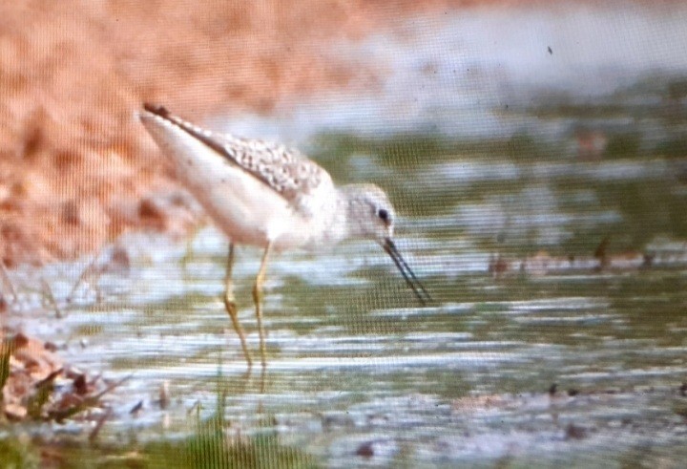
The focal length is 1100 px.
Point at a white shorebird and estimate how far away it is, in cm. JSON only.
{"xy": [270, 202], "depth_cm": 61.3}
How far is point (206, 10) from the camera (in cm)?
65.4
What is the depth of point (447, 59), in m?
0.640
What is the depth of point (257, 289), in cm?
61.1
